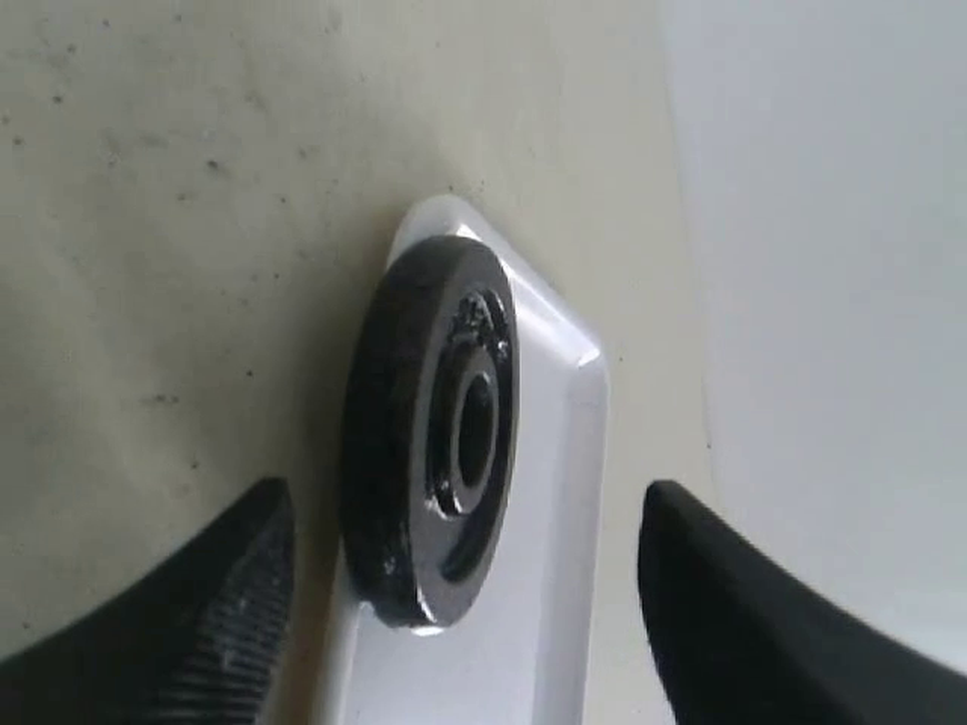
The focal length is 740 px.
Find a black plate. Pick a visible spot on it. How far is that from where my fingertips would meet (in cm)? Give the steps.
Where the fingertips would meet: pixel (477, 527), depth ≈ 12.0 cm
Black plate: pixel (401, 452), depth ≈ 13.8 cm
Ahead = object depth − fingertip depth = 13.8 − 12.0 = 1.8 cm
Right of the fingertips ≈ -1.4 cm
Down from the fingertips ≈ -0.9 cm
Total distance = √(ahead² + right² + down²) = √(1.8² + (-1.4)² + (-0.9)²) = 2.5 cm
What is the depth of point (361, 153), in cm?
17.3
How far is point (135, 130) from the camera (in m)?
0.116
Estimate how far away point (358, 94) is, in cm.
17.2
